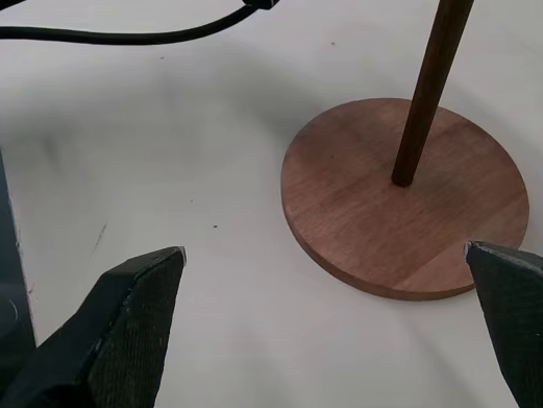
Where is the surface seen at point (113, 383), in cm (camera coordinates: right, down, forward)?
(-2.4, 2.7, 6.2)

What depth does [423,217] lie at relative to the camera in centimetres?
22.4

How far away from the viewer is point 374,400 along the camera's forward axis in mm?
176

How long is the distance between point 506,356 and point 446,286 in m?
0.13

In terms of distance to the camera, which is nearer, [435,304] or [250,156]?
[435,304]

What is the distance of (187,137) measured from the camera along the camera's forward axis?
27.2cm

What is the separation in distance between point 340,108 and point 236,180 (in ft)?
0.28

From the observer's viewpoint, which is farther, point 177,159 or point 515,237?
point 177,159

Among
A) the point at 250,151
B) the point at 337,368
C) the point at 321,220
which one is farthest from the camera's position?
the point at 250,151

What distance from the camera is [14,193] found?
24.8 centimetres

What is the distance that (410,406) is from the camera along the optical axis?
173 millimetres

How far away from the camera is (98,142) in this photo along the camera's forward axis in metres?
0.27

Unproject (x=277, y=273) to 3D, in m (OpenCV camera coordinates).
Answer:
(0.003, 0.037, 0.216)

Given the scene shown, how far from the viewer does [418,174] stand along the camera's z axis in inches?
9.47

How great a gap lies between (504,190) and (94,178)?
0.800 ft

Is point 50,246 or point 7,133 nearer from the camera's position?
point 50,246

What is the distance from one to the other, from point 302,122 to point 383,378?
16.8cm

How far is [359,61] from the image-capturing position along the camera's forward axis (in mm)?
316

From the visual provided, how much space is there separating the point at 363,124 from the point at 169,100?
13.4cm

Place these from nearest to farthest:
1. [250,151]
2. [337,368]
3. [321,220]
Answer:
1. [337,368]
2. [321,220]
3. [250,151]

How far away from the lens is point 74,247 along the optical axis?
0.23 m

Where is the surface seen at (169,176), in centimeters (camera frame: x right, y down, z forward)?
(-6.2, -1.6, 25.3)

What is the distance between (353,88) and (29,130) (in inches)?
8.80
